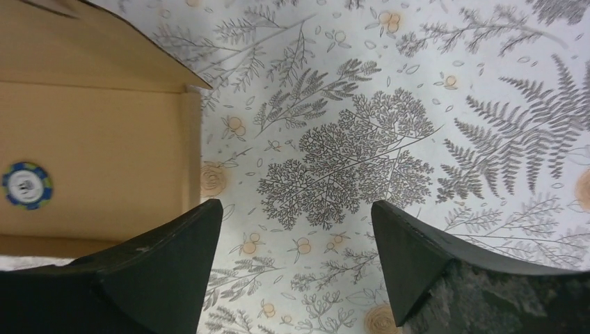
Where does the blue poker chip lie, in cm, relative to the point between the gripper's closed fingertips? Use camera axes x right, y down, z forward.
(-22.7, -0.5, 10.1)
